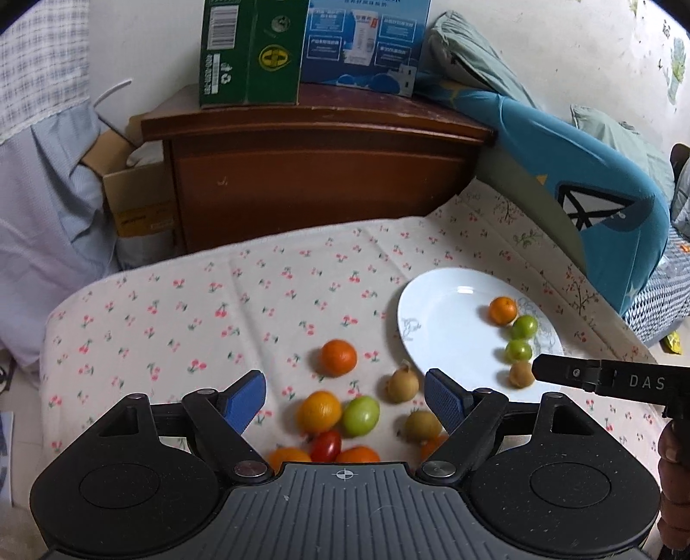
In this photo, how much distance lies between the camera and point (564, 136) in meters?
0.310

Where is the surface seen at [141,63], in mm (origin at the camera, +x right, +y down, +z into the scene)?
(-473, -542, 478)

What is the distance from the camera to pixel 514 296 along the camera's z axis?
0.377 meters

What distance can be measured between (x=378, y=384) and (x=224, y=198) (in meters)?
0.302

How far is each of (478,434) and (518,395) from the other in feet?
0.816

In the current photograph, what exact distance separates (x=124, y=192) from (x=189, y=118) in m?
0.245

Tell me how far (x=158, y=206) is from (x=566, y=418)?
59.9 centimetres

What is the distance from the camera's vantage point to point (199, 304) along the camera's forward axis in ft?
1.013

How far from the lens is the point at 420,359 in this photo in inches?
11.24

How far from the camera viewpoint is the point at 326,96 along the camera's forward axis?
0.409 m

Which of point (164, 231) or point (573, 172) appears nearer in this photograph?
point (573, 172)

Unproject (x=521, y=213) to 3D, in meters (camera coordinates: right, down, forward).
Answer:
(0.250, -0.121, 0.399)

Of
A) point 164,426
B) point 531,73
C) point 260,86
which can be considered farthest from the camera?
point 531,73

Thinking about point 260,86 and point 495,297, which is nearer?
point 260,86

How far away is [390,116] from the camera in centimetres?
36.1

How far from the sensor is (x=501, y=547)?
0.036 meters

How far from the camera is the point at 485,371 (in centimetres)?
29.6
